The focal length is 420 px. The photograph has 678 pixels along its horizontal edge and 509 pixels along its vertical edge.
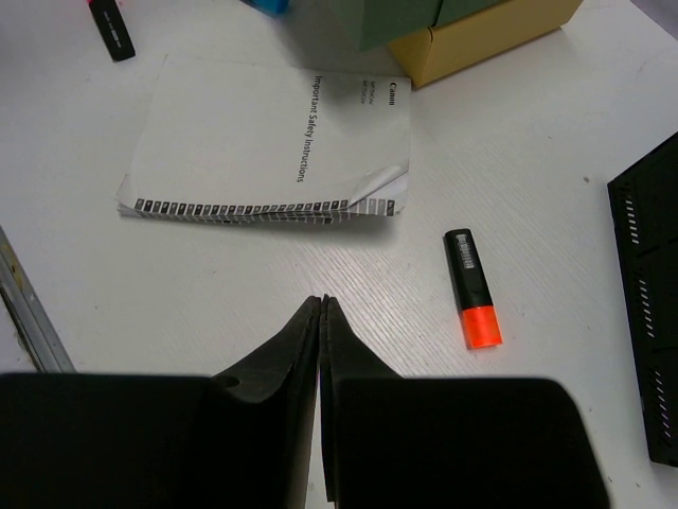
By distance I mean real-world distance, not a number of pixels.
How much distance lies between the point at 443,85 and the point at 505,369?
29.1cm

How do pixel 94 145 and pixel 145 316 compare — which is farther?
pixel 94 145

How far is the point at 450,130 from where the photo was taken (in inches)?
16.44

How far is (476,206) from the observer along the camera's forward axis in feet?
1.287

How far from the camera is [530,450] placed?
0.100 ft

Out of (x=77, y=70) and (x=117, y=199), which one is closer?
(x=117, y=199)

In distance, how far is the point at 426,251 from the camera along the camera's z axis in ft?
1.235

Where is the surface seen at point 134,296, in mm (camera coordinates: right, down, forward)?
(-176, 30, 354)

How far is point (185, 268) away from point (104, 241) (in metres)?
0.080

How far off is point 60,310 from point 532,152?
1.509 ft

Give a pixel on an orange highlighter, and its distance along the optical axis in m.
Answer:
[471, 287], 0.352 m

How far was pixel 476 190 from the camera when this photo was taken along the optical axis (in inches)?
15.65

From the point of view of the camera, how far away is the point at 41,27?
1.448 feet

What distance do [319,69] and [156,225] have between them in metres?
0.229

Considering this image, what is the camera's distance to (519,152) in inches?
16.26

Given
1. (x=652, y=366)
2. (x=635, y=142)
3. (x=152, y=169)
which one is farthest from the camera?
(x=635, y=142)

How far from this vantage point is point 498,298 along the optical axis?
365mm

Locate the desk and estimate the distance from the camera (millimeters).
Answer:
(159, 276), 360 millimeters

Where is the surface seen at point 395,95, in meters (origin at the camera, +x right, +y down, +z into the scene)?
(0.057, -0.167, 0.419)
